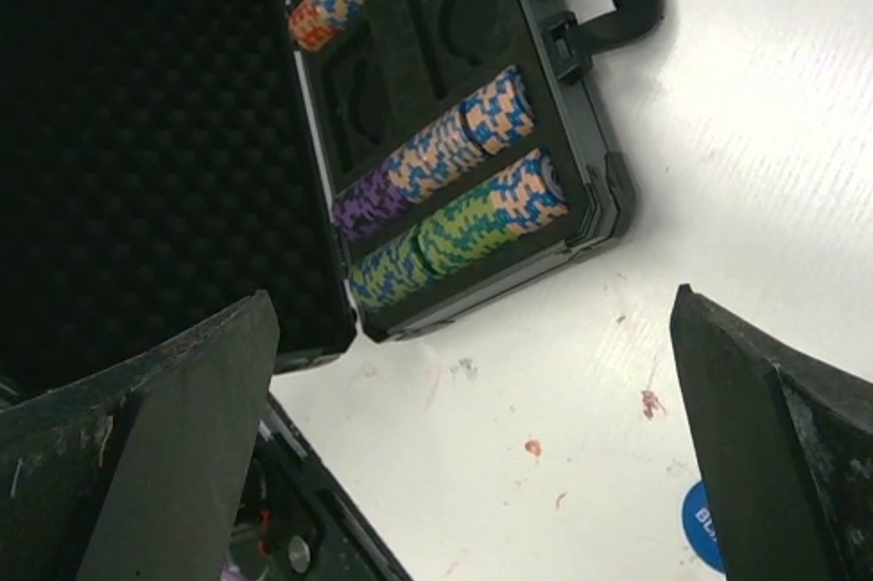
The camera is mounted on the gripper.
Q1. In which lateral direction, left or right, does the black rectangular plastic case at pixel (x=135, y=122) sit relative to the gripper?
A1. Left

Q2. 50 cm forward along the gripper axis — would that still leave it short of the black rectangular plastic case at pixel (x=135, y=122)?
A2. Nope

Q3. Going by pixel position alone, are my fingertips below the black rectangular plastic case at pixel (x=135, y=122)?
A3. Yep

